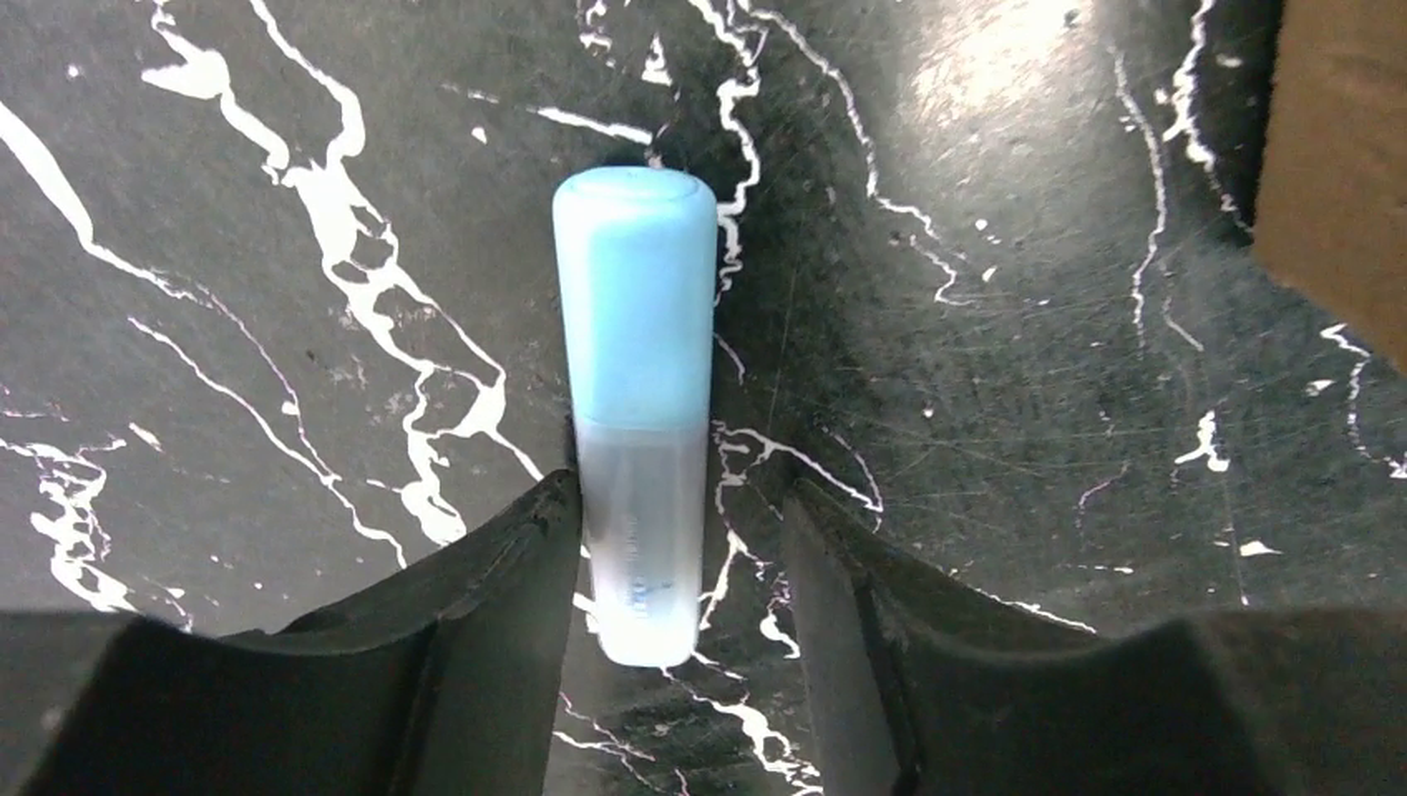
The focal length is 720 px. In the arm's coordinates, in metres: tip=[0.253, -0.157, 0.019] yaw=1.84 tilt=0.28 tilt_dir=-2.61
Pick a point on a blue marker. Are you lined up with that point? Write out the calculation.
Blue marker: pixel (639, 332)
Where the gripper would land: (679, 489)
Gap right in the image: about -0.005 m
Gap up in the image: about 0.044 m
Image right, in the arm's axes = (cos(yaw), sin(yaw)) = (cos(1.84), sin(1.84)) = (-0.266, 0.964)
Image up, in the arm's axes = (-sin(yaw), cos(yaw)) = (-0.964, -0.266)
Move = gap right * image right + gap up * image up = -0.005 * (-0.266, 0.964) + 0.044 * (-0.964, -0.266) = (-0.041, -0.017) m
Goal = tip + move = (0.253, -0.157) + (-0.041, -0.017) = (0.212, -0.174) m
Length of the move = sqrt((-0.041)^2 + (-0.017)^2) = 0.044 m
Lined up (within 0.02 m)? 0.044 >= 0.02, so no
